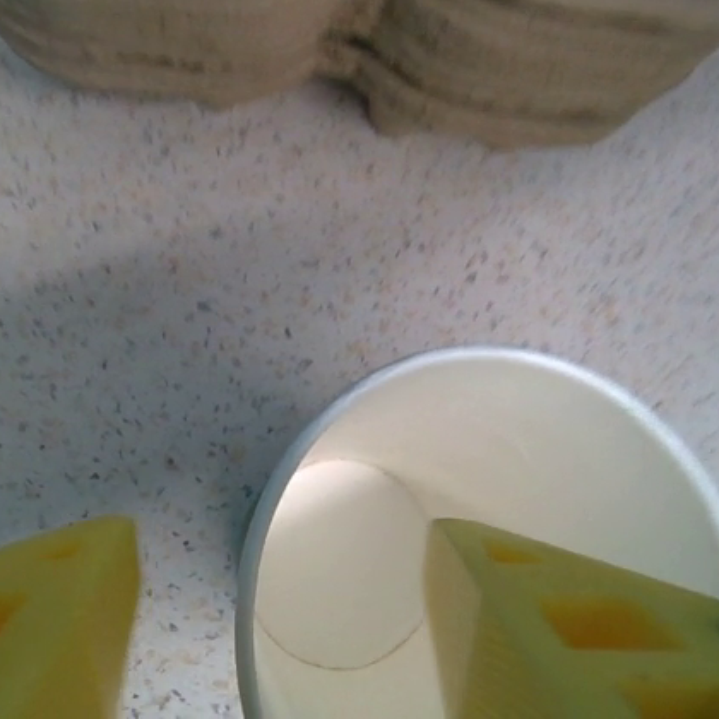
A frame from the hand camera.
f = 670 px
If this photo were printed on thin paper and viewed from the printed side, on which side would the brown pulp cup carrier be: right or left?
Answer:
right
Would you need to add to the brown pulp cup carrier's x-coordinate to reach the centre's x?
Answer:
no
